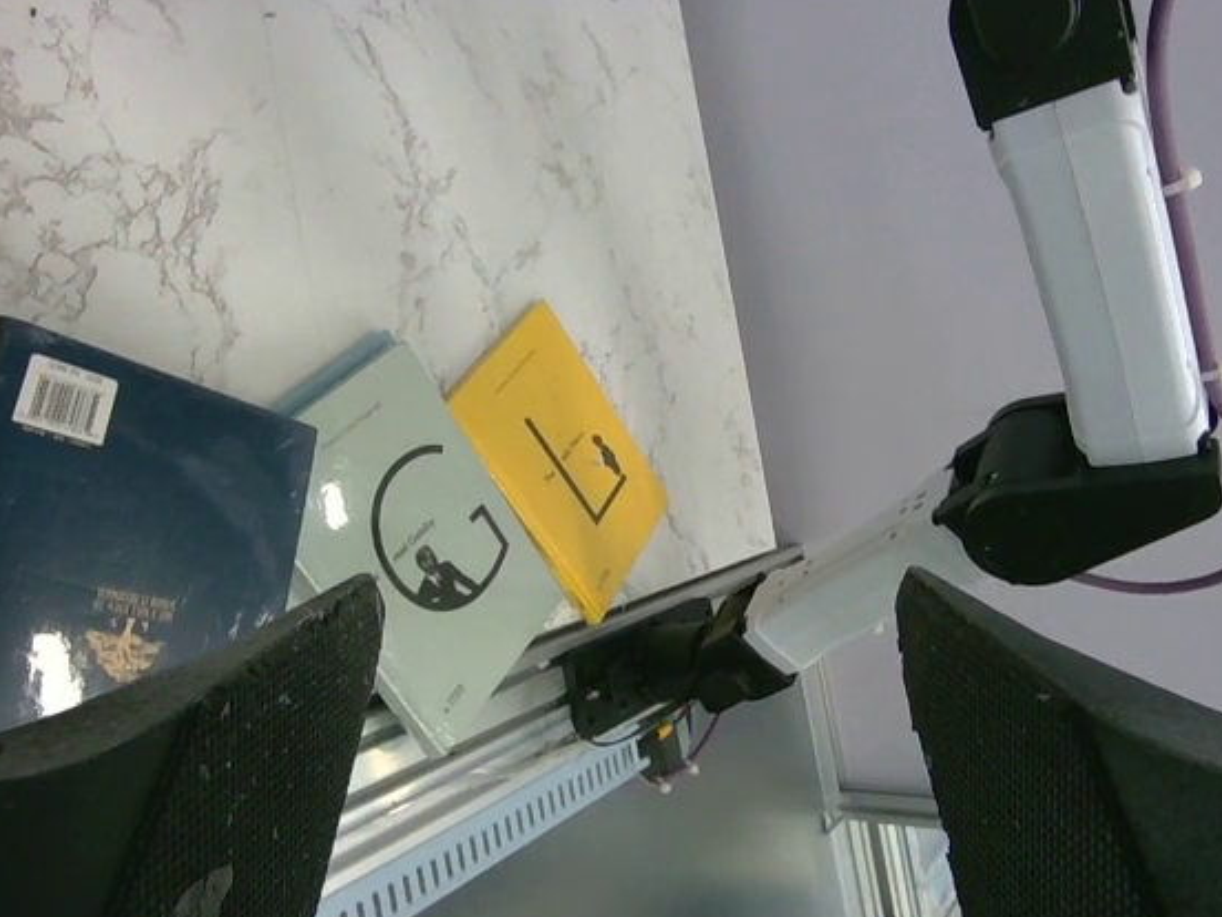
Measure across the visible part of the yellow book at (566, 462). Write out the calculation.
Actual size ≈ 21.3 cm
Endpoints: (493, 347), (631, 564)
Size in pixels = sqrt((631 - 493)^2 + (564 - 347)^2) = 257 px
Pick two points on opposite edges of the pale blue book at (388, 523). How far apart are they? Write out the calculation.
Actual size ≈ 22.5 cm
Endpoints: (304, 385), (491, 691)
Size in pixels = sqrt((491 - 304)^2 + (691 - 385)^2) = 359 px
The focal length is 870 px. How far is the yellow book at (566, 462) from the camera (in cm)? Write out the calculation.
Distance from the camera = focal length * actual size / size in pixels = 870 * 21.3 / 257 = 72.1 cm
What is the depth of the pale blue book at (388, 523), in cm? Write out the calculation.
Distance from the camera = focal length * actual size / size in pixels = 870 * 22.5 / 359 = 54.5 cm
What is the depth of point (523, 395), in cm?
65.3
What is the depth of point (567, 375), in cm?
69.6
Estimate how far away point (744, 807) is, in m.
0.829
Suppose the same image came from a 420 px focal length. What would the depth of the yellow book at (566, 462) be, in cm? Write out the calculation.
Distance from the camera = focal length * actual size / size in pixels = 420 * 21.3 / 257 = 34.8 cm
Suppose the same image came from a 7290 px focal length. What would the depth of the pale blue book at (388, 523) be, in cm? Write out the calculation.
Distance from the camera = focal length * actual size / size in pixels = 7290 * 22.5 / 359 = 456.9 cm
